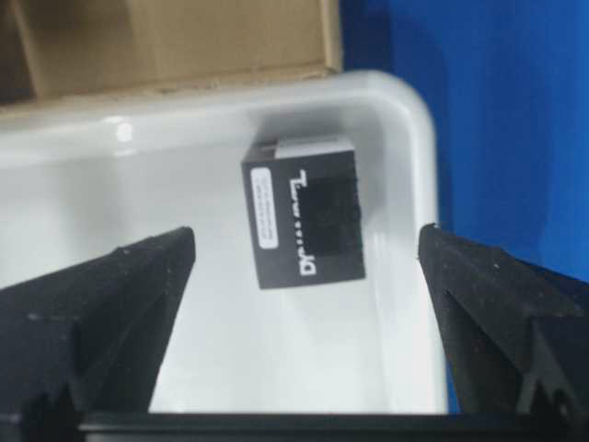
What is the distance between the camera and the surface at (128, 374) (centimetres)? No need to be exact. 12
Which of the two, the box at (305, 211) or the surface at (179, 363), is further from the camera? surface at (179, 363)
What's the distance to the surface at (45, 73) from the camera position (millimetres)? 289
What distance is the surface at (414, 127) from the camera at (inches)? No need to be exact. 10
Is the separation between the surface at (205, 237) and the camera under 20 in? yes
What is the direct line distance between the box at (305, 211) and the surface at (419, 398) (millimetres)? 128
